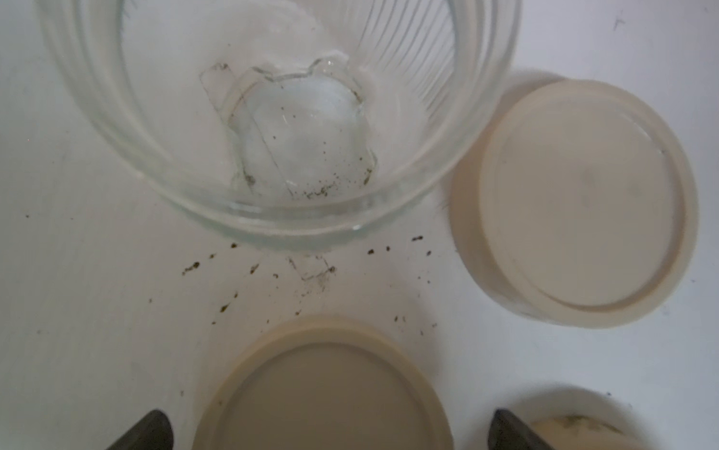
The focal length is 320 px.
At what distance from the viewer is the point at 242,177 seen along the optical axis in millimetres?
116

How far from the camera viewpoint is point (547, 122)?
0.402ft

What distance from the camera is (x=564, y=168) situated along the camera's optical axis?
0.401ft

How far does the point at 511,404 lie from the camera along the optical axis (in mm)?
122

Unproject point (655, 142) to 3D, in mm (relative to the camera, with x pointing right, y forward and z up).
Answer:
(105, 128, 27)

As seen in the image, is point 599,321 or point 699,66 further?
point 699,66

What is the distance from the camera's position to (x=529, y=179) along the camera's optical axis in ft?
0.39

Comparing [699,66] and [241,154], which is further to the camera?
[699,66]

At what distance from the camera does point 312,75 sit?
12.4 centimetres

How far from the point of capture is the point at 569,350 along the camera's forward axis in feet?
0.42

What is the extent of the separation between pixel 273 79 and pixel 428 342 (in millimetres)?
109

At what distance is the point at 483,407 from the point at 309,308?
73 mm

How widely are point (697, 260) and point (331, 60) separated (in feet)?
0.53

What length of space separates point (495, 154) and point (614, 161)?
4.7 centimetres

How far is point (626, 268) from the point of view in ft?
0.39

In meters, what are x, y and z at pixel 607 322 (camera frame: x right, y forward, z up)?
(0.081, 0.112, -0.030)

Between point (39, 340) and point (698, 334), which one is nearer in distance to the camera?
point (39, 340)

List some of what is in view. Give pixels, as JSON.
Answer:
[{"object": "ribbed glass jar", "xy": [276, 107]}]
